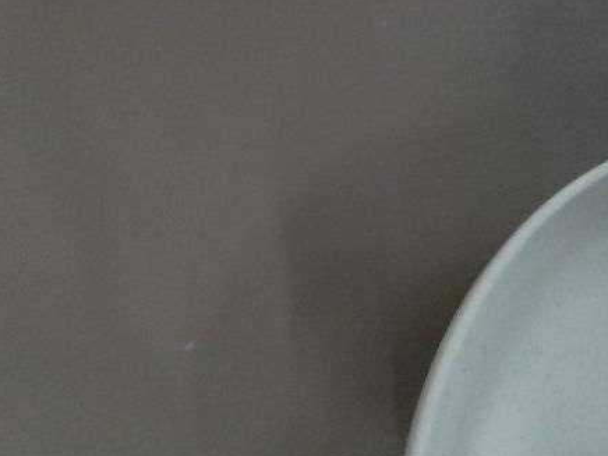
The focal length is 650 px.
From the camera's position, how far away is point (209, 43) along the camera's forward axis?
0.601 ft

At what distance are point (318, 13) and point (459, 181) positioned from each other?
0.065 meters

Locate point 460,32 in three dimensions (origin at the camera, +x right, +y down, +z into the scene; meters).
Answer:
(0.048, -0.059, 0.192)

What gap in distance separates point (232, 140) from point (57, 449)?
9.3cm

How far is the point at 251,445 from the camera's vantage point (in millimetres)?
180

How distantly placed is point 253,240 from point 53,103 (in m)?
0.064

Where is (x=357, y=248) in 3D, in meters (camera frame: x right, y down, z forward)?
(0.015, 0.006, 0.186)

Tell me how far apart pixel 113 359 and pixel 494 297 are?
10.2cm

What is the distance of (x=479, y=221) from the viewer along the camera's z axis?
0.191m

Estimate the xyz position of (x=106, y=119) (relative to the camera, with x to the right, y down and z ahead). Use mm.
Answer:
(-53, -30, 179)

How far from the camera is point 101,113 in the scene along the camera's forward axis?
0.588 feet

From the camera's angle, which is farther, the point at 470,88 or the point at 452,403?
the point at 470,88

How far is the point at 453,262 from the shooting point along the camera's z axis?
189 millimetres

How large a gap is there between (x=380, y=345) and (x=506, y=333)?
1.40 inches

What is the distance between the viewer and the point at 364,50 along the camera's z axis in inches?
7.42

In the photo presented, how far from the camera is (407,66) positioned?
0.623ft

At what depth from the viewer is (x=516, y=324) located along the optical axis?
0.175 metres

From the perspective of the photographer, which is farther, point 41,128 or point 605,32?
point 605,32

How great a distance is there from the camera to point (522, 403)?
6.96 inches

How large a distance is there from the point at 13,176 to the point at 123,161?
0.028 metres
